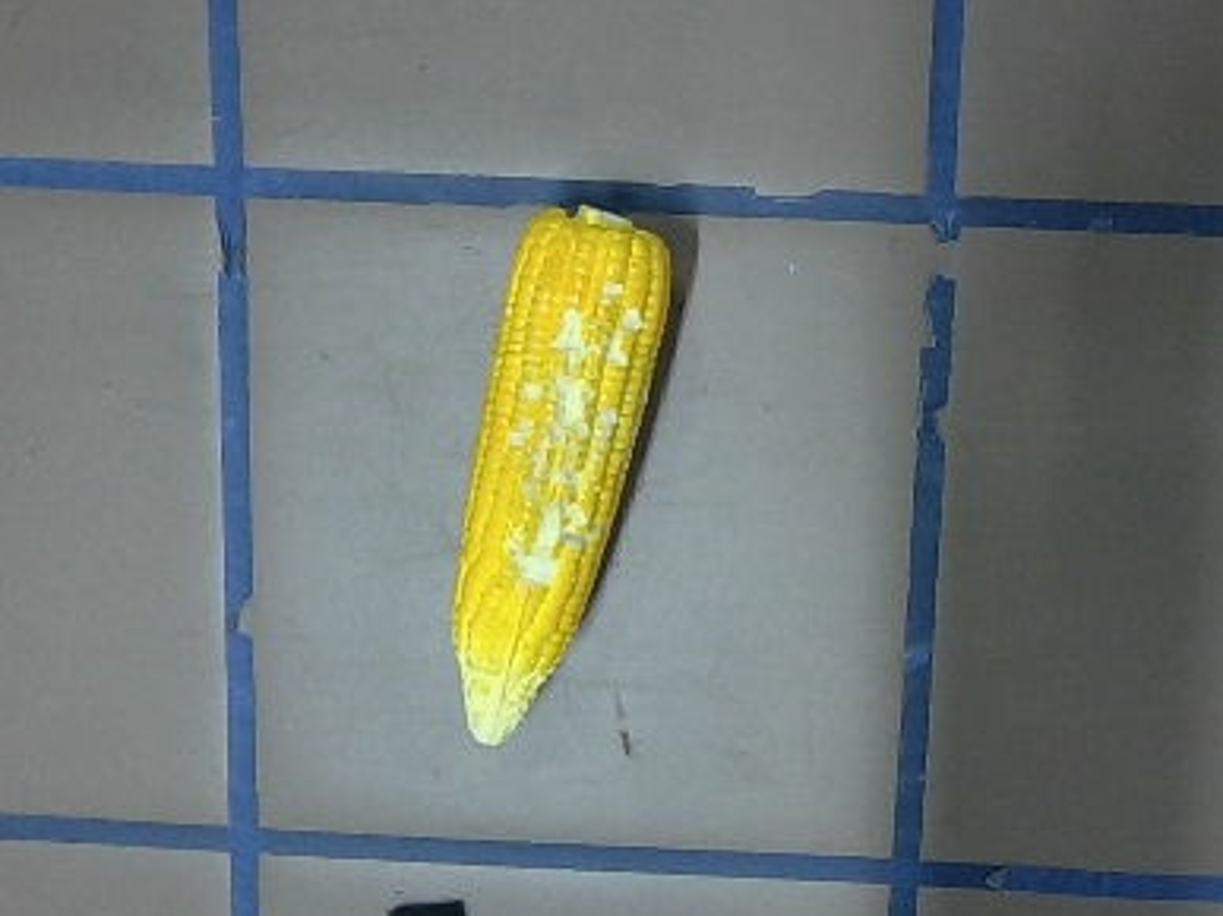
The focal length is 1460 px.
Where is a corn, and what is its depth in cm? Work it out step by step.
Location: (589, 282)
Endpoints: (484, 743), (607, 217)
Span in the image = sqrt((607 - 484)^2 + (743 - 217)^2) = 540 px
True span ≈ 18.4 cm
Distance = focal length * true span / span in the image = 1460 * 18.4 / 540 = 49.7 cm
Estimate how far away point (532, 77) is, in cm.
48.5
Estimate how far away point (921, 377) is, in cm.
49.9
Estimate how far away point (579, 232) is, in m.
0.458
